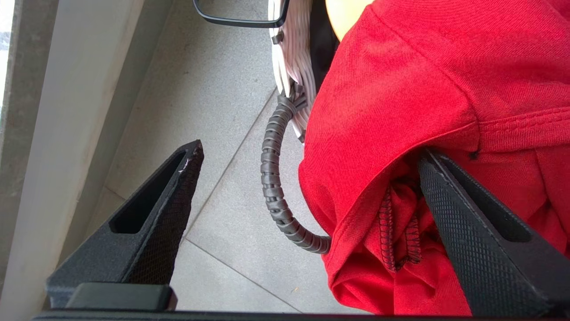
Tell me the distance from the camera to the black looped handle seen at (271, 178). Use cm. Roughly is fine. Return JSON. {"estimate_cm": 19}
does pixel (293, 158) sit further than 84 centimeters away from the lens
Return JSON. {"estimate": false}
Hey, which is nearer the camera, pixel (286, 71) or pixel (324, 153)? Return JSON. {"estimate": "pixel (324, 153)"}
